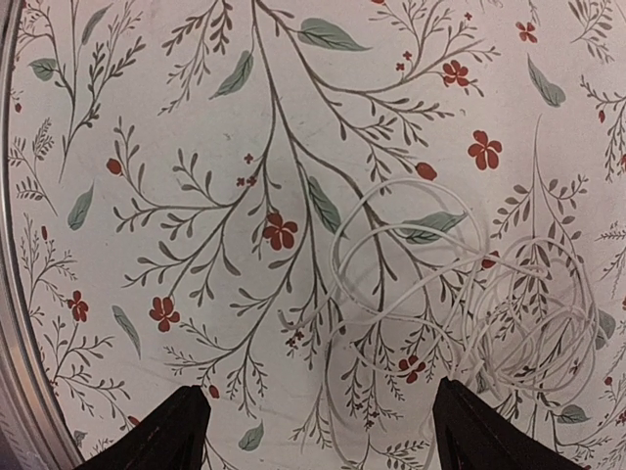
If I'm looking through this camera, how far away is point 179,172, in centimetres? 14.2 centimetres.
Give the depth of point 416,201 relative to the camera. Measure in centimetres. 13.4 centimetres.
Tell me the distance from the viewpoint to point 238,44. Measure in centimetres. 13.2 centimetres.
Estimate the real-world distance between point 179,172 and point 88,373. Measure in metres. 0.143 metres.
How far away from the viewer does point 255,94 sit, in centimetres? 13.4 centimetres.
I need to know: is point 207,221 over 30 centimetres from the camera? No.
